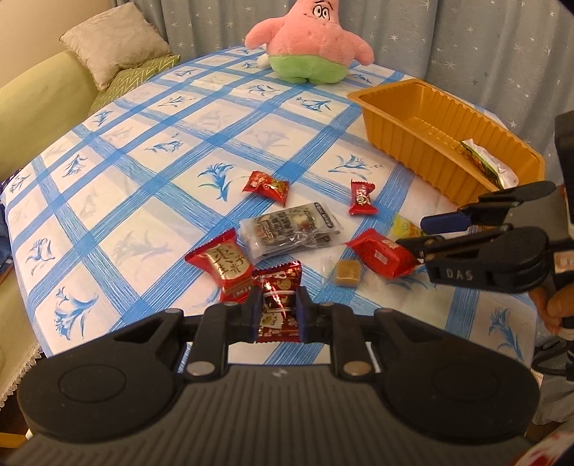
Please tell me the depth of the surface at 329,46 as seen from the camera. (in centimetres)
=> around 39.2 centimetres
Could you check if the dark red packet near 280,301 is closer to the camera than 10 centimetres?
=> no
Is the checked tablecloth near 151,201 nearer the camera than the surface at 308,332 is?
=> no
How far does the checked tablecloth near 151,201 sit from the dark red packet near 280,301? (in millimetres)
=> around 211 millimetres
